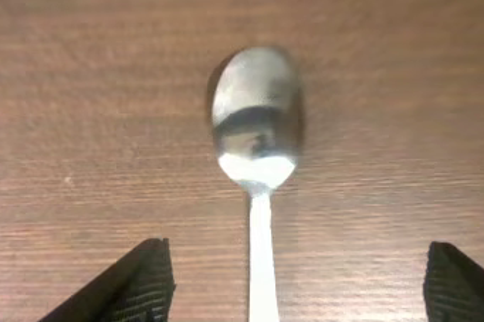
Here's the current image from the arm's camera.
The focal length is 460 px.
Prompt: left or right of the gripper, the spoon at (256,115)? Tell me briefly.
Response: The spoon at (256,115) lies to the gripper's left.

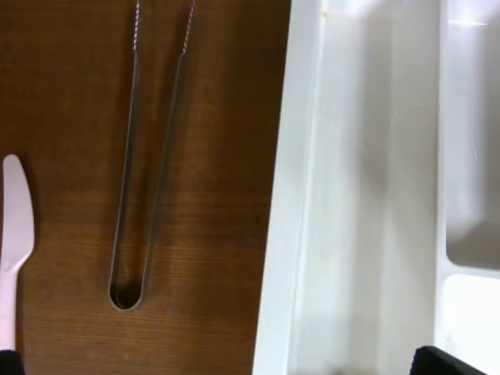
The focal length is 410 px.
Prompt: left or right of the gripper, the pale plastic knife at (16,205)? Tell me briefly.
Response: The pale plastic knife at (16,205) lies to the gripper's left.

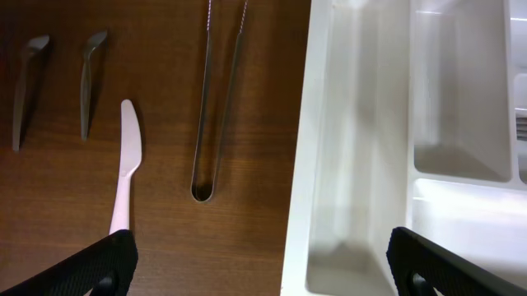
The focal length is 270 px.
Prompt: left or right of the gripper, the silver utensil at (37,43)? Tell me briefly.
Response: The silver utensil at (37,43) lies to the gripper's left.

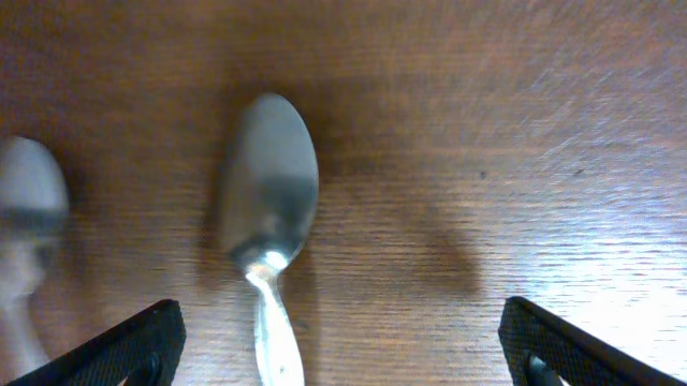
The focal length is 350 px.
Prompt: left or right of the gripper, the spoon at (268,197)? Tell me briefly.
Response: The spoon at (268,197) lies to the gripper's left.

